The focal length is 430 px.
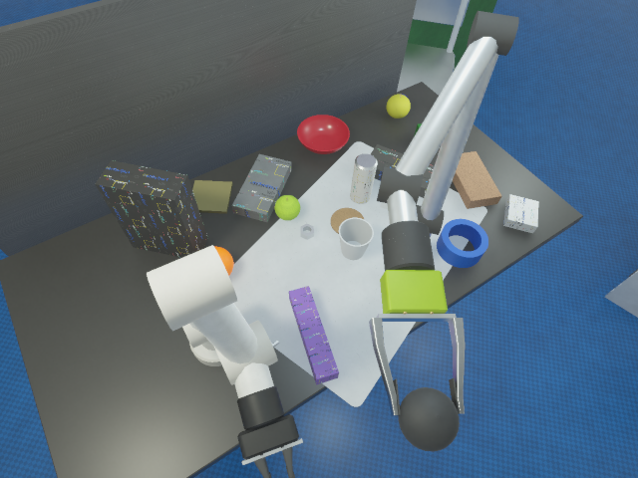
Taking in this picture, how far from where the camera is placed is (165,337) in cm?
90.1

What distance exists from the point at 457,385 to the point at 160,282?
0.370 metres

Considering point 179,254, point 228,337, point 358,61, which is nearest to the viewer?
point 228,337

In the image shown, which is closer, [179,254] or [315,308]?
[315,308]

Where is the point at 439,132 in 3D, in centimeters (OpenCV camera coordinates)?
(17.0, -15.0, 61.5)

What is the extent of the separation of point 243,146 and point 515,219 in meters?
0.792

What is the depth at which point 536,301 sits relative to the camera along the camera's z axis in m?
1.889

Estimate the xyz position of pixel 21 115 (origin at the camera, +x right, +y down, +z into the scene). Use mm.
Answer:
(-613, -256, 894)

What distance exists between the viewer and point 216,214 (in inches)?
42.51

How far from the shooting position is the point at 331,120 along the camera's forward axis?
123.8 centimetres

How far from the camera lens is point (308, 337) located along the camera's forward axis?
2.858 feet

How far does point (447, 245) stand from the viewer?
992 millimetres

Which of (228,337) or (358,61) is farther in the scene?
(358,61)

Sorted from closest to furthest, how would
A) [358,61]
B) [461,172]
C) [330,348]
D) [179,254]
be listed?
[330,348] < [179,254] < [461,172] < [358,61]

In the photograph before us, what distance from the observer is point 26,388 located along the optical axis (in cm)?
161.8

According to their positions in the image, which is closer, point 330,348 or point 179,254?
point 330,348

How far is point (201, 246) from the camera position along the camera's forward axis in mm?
1007

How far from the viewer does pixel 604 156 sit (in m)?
2.395

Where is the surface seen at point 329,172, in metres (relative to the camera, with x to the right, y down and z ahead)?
(0.028, -0.178, 1.168)

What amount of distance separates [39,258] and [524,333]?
1.737m

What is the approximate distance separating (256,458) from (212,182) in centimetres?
68.1

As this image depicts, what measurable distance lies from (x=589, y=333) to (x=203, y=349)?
167.3 cm

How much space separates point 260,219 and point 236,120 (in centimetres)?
34.2
